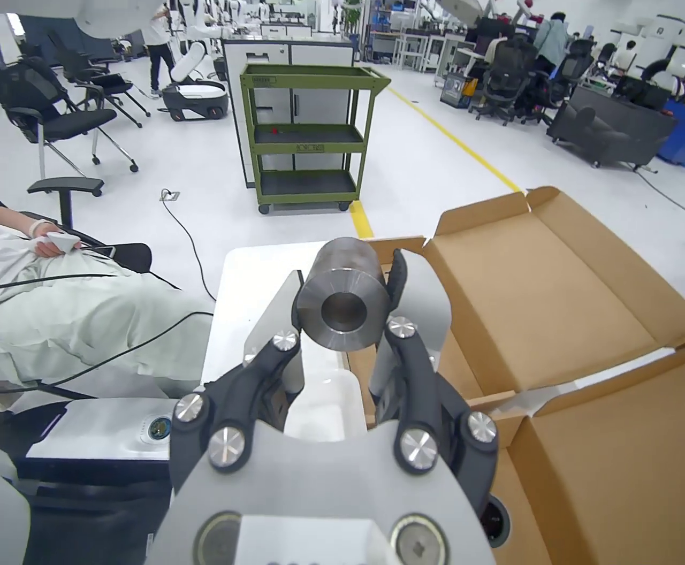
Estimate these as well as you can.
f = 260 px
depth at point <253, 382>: 7.4 centimeters.
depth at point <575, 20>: 332.1 centimeters.
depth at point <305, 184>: 160.6 centimeters.
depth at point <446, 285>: 45.8 centimeters.
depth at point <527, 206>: 46.6 centimeters.
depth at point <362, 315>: 10.7 centimeters.
